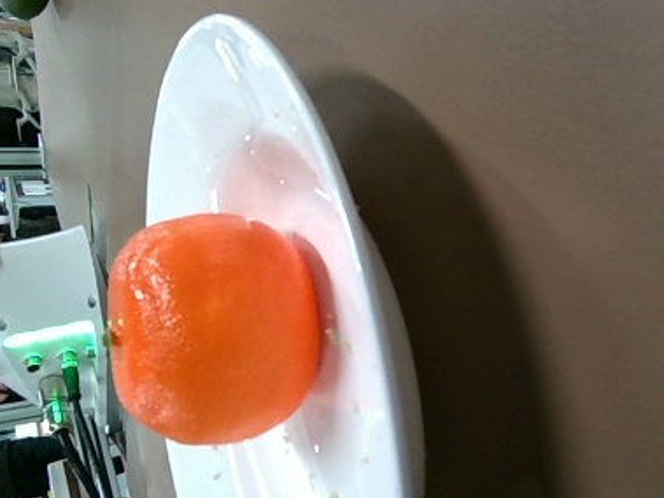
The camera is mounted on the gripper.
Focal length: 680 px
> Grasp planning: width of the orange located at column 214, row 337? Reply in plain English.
Probably around 5.6cm.
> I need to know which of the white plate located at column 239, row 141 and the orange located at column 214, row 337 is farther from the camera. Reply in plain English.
I'd go with the white plate.
